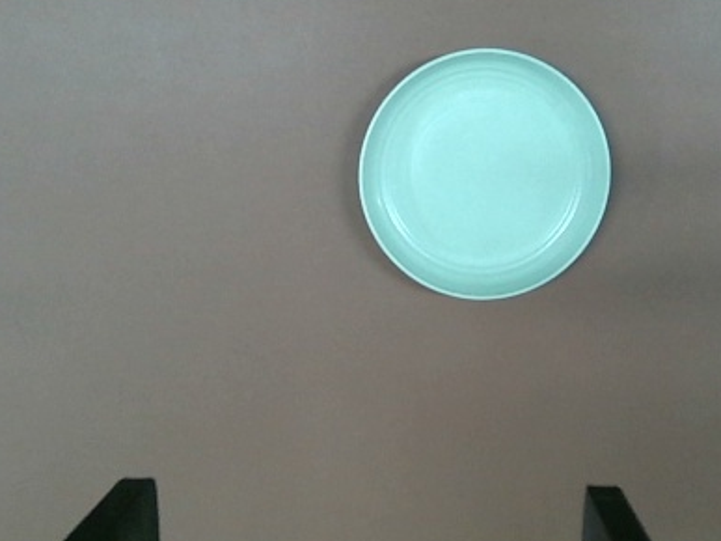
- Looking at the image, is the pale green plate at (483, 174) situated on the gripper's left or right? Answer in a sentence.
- The lateral correction needed for the pale green plate at (483, 174) is to the right.
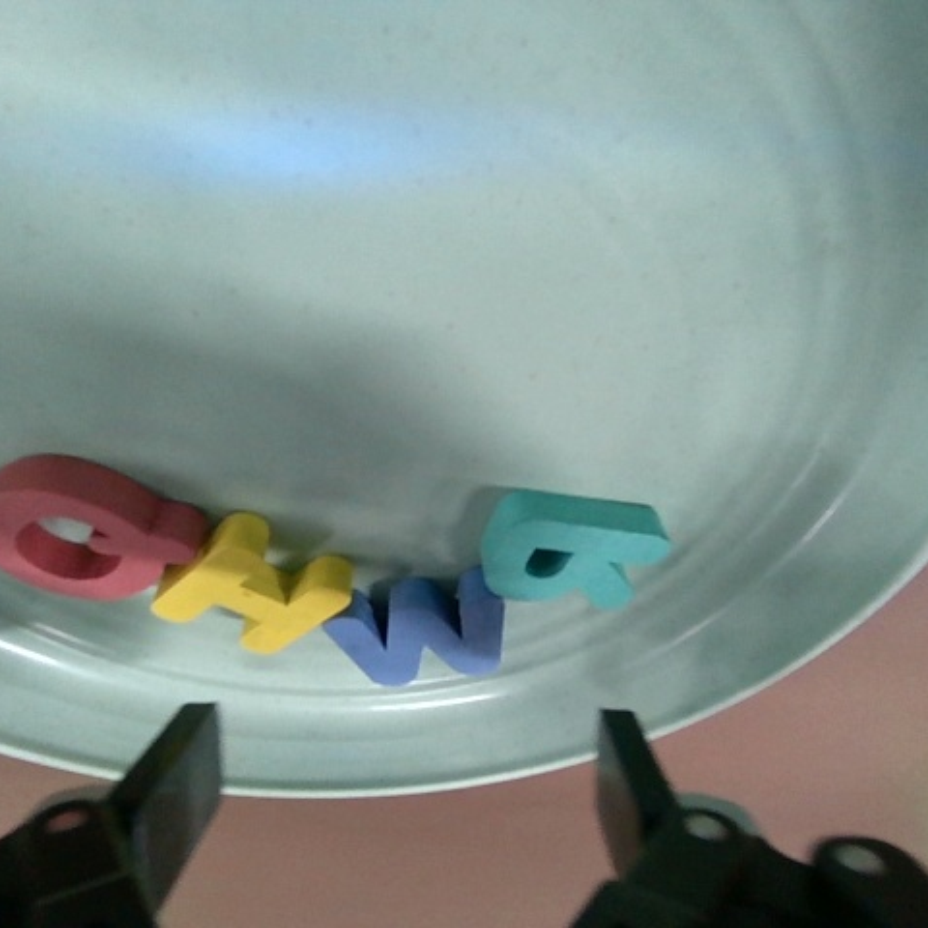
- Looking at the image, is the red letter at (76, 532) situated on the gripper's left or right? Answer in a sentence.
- The lateral correction needed for the red letter at (76, 532) is to the left.
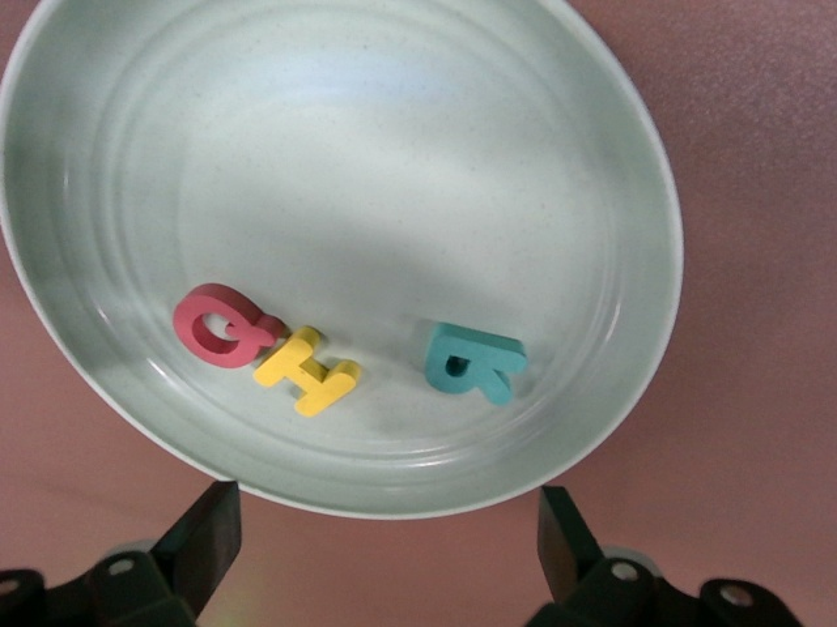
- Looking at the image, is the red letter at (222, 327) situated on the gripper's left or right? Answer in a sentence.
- The lateral correction needed for the red letter at (222, 327) is to the left.
